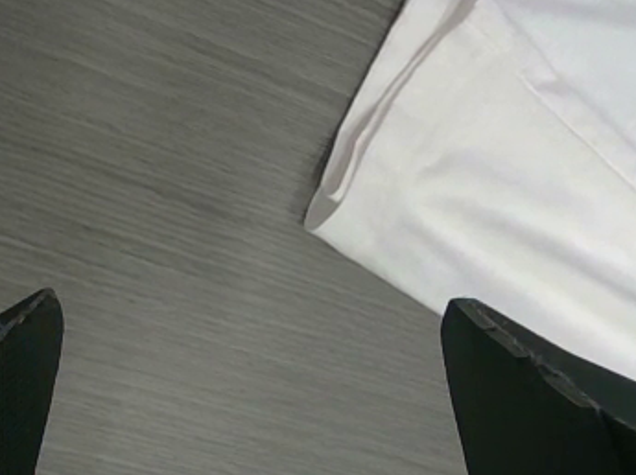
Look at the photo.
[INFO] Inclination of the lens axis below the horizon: 73 deg
